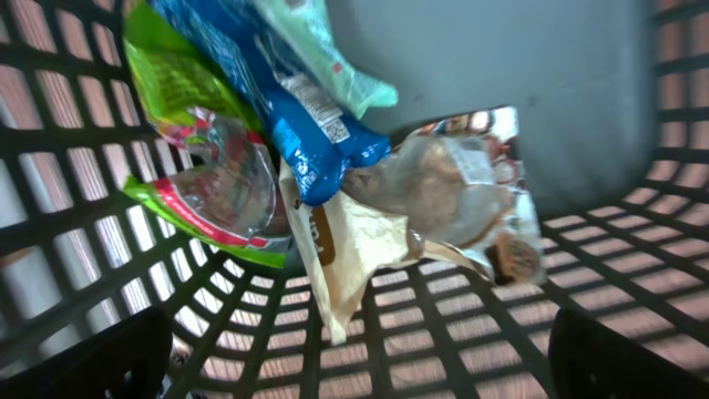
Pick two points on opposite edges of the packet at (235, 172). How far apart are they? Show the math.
Physical size ≈ 7.4 cm
Endpoints: (197, 237), (258, 135)
Apparent size = √((258 - 197)² + (237 - 135)²) = 119 px
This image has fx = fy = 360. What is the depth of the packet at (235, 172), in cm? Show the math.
Depth = focal length × physical size / apparent size = 360 × 7.4 / 119 = 22.4 cm
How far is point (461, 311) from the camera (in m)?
0.209
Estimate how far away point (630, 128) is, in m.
0.287
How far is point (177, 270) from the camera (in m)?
0.220
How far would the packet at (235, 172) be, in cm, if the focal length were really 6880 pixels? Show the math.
Depth = focal length × physical size / apparent size = 6880 × 7.4 / 119 = 427.8 cm
